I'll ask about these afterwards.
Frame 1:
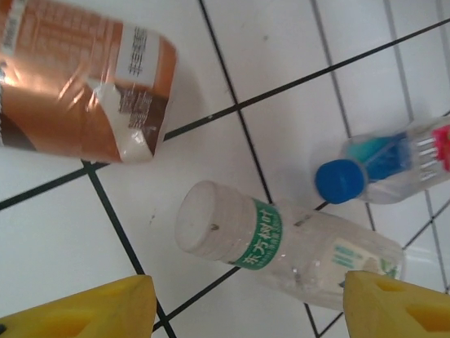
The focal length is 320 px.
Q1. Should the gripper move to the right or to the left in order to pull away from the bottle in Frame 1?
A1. Left.

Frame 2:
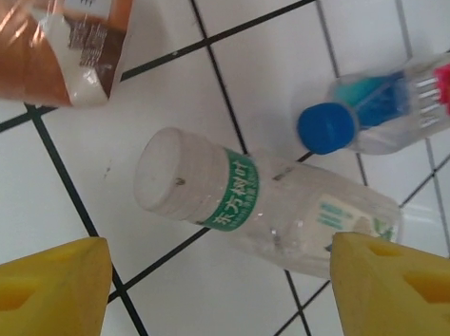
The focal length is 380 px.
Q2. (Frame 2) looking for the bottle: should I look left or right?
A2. Right.

